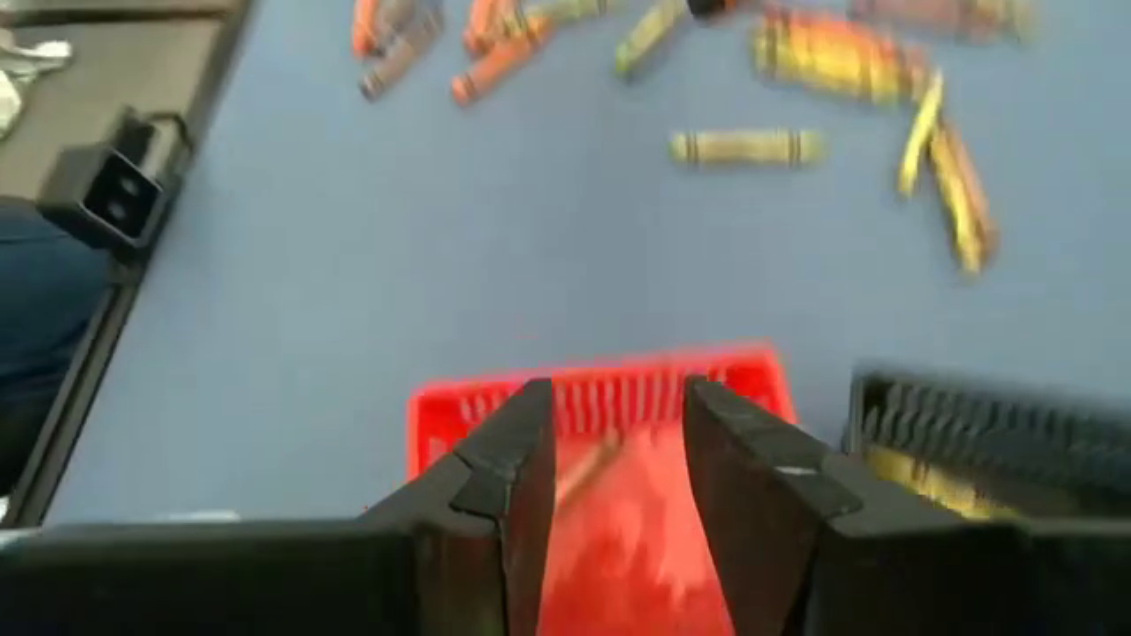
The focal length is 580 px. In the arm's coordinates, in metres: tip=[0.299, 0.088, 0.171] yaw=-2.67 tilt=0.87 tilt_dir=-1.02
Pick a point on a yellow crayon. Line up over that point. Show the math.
Yellow crayon: pixel (728, 147)
Going straight down, the gripper lands at: (620, 539)
Error right in the picture: about 0.076 m
Error up in the picture: about 0.225 m
Picture right, in the arm's axes = (cos(yaw), sin(yaw)) = (cos(-2.67), sin(-2.67)) = (-0.891, -0.454)
Picture up, in the arm's axes = (-sin(yaw), cos(yaw)) = (0.454, -0.891)
Move = error right * picture right + error up * picture up = 0.076 * (-0.891, -0.454) + 0.225 * (0.454, -0.891) = (0.034, -0.235) m
Goal = tip + move = (0.299, 0.088) + (0.034, -0.235) = (0.333, -0.147) m
Length of the move = sqrt(0.034^2 + (-0.235)^2) = 0.237 m
Lined up before moving (within 0.02 m)? 0.237 >= 0.02, so no
